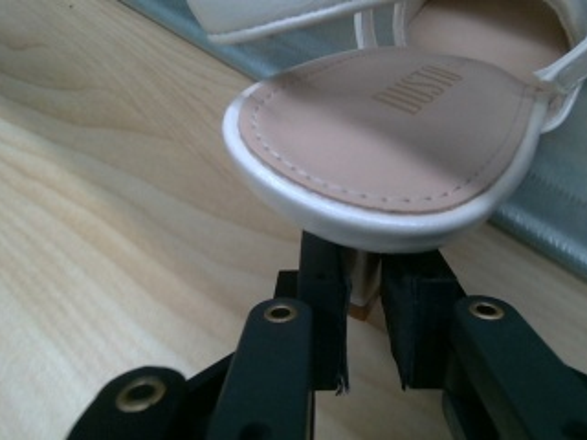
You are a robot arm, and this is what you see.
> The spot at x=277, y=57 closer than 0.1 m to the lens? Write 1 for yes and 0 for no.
0
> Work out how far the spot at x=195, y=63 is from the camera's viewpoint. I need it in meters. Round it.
It's about 0.20 m away.
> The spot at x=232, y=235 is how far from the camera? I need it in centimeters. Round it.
15 cm, roughly.
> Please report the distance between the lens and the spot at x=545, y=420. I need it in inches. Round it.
The spot at x=545, y=420 sits about 2 in away.
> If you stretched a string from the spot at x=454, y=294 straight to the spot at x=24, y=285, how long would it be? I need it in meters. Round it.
It's about 0.15 m.
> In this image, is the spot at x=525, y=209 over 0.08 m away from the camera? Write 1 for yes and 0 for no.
1
